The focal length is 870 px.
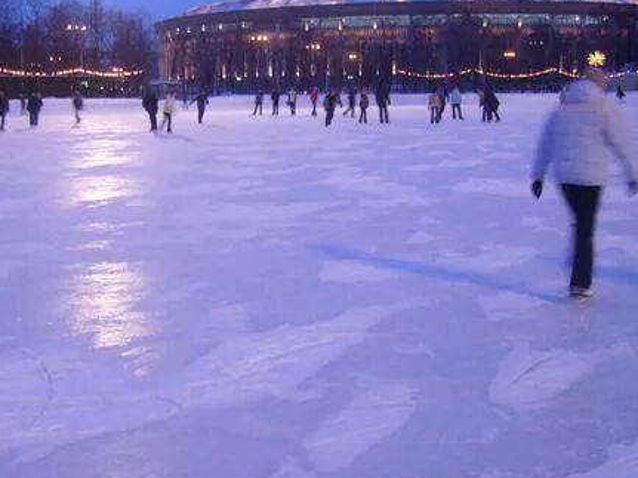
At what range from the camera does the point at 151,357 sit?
12.7ft

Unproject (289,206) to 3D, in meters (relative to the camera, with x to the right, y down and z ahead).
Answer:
(-0.29, -0.32, 8.60)

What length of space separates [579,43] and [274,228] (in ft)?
252

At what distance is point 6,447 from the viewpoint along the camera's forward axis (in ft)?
9.55

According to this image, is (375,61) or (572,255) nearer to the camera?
(572,255)

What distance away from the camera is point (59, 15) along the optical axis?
235ft

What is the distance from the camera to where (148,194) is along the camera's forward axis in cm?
953

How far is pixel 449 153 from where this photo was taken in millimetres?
14897

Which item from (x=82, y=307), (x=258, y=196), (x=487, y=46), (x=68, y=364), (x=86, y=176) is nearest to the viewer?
(x=68, y=364)

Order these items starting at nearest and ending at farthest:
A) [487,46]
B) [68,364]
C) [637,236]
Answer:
1. [68,364]
2. [637,236]
3. [487,46]

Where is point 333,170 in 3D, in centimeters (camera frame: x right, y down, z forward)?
(20, -94, 1206)

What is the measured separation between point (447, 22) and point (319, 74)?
39.3 ft

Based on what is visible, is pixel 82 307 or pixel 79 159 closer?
pixel 82 307

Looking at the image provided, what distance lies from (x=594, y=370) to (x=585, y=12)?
3267 inches

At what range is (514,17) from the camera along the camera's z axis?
79661 millimetres

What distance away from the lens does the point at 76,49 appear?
2854 inches

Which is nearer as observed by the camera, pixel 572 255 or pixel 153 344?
pixel 153 344

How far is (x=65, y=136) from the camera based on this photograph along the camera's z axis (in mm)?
22187

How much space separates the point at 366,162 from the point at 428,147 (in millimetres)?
3323

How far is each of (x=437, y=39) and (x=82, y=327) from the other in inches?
2963

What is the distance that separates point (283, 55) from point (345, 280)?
2940 inches

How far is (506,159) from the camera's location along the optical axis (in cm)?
1380

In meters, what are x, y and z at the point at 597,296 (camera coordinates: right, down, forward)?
(1.54, 0.32, 4.98)
